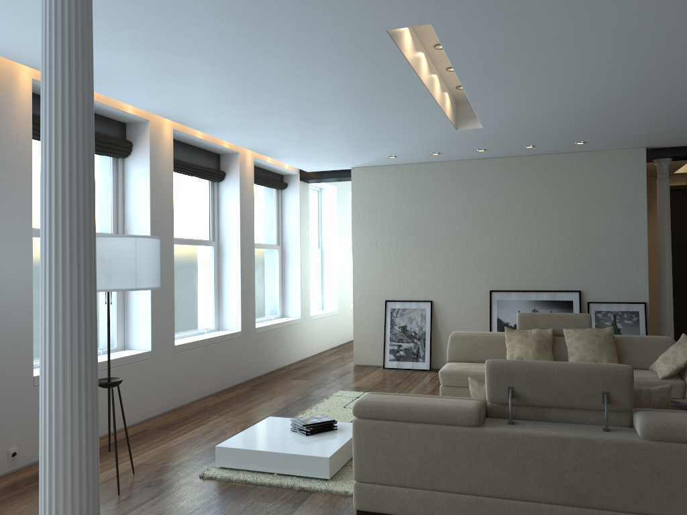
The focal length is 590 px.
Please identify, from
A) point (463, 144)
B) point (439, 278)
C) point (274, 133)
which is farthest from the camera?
point (439, 278)

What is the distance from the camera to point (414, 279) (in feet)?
28.5

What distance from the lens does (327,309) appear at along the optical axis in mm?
11328

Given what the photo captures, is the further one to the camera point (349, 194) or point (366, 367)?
point (349, 194)

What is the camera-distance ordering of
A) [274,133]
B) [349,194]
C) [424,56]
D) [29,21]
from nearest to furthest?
[29,21]
[424,56]
[274,133]
[349,194]

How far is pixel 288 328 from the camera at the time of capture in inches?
358

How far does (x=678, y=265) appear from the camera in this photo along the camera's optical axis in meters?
10.2

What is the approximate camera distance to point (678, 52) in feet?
13.9

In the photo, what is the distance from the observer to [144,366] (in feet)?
19.3

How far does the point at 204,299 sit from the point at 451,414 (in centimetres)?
481

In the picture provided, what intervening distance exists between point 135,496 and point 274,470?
3.07ft

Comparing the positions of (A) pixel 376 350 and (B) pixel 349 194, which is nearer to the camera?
(A) pixel 376 350

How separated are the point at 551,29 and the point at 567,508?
2.86m

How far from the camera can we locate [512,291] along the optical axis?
323 inches

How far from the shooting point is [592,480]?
311cm

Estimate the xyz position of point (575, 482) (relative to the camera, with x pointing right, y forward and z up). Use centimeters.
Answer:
(123, 314, -119)

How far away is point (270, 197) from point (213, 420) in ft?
14.4

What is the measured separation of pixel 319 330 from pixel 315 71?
6.37 meters

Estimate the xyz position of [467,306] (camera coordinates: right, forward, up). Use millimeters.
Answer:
(1764, 8431, -689)

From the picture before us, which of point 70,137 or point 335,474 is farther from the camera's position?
point 335,474

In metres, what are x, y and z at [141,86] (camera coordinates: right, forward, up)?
(-1.65, 4.87, 1.40)

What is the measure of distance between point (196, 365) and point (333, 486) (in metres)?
3.18

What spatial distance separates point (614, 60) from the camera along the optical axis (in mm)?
4380
